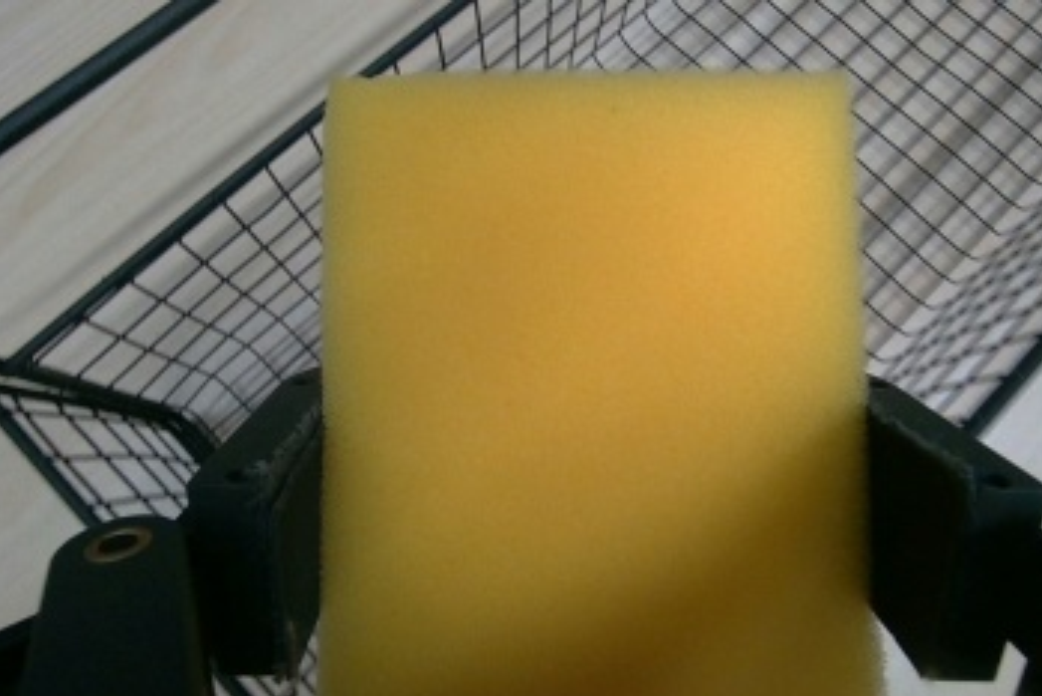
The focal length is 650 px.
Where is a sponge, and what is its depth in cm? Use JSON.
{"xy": [592, 389], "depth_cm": 7.7}
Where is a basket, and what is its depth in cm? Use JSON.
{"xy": [1022, 165], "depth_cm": 23.0}
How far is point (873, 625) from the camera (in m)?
0.08
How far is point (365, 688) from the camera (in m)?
0.07
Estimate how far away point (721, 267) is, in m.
0.08
